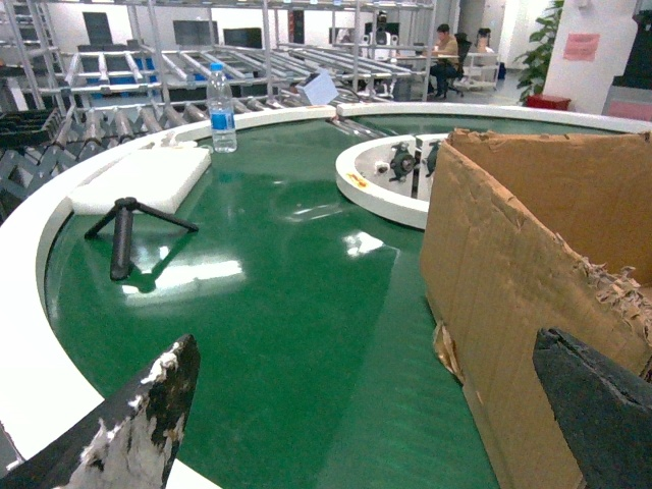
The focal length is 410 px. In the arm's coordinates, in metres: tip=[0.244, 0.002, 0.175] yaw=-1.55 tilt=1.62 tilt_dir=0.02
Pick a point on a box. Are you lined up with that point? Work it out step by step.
Box: at (485, 270)
Going straight down, the gripper lands: below the picture
Offset right in the picture: about 0.106 m
Offset up in the picture: about 0.189 m
Picture right, in the arm's axes = (cos(yaw), sin(yaw)) = (cos(-1.55), sin(-1.55)) = (0.021, -1.000)
Picture up, in the arm's axes = (-sin(yaw), cos(yaw)) = (1.000, 0.021)
Move = offset right * picture right + offset up * picture up = 0.106 * (0.021, -1.000) + 0.189 * (1.000, 0.021) = (0.191, -0.102) m
Target = tip + move = (0.244, 0.002) + (0.191, -0.102) = (0.435, -0.100) m
Length of the move = sqrt(0.191^2 + (-0.102)^2) = 0.217 m
Lined up (within 0.02 m)? 0.217 >= 0.02, so no
